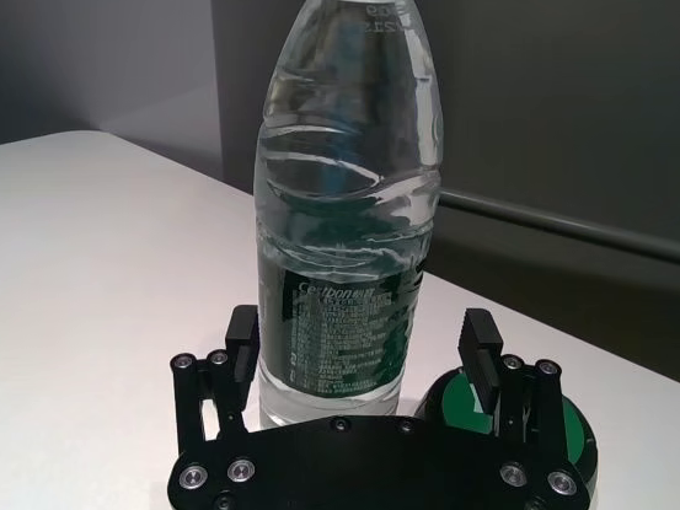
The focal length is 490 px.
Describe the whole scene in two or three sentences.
A clear plastic bottle with a dark green label stands on a white table, between the two black fingers of a gripper. To its right, partly hidden by the gripper, is a round object with a green top and a dark rim. Behind the table are plain dark grey surfaces.
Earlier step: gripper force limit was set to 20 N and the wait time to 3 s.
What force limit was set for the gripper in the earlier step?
The gripper force limit was set to 20 N.
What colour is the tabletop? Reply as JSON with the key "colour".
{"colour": "white"}
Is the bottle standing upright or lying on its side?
Standing upright
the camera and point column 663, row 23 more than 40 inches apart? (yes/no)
no
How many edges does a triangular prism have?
A triangular prism has nine edges.
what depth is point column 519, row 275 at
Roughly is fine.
~31 inches
